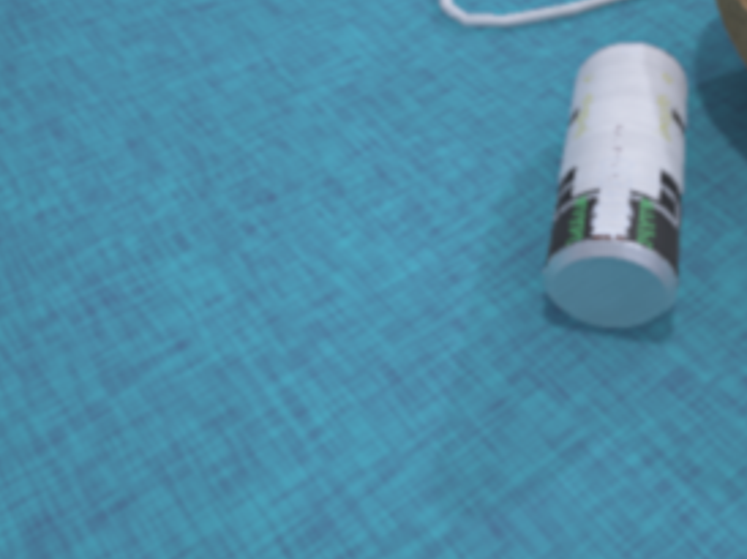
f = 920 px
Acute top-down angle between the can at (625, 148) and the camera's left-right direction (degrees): 76
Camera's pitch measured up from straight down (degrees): 39
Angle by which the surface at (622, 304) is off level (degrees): 90
